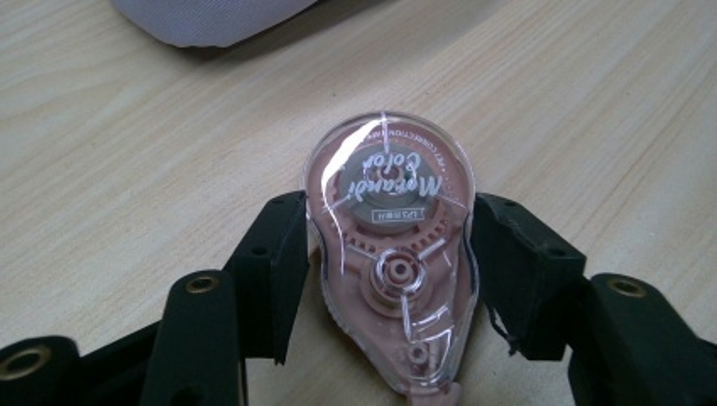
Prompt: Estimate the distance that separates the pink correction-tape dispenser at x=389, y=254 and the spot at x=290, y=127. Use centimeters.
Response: 7.2

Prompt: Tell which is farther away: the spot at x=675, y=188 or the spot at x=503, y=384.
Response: spot at x=675, y=188

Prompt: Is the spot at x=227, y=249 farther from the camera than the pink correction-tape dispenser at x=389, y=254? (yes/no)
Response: yes

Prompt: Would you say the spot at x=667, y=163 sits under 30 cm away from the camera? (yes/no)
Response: yes

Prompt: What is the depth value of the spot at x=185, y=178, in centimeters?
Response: 12.6

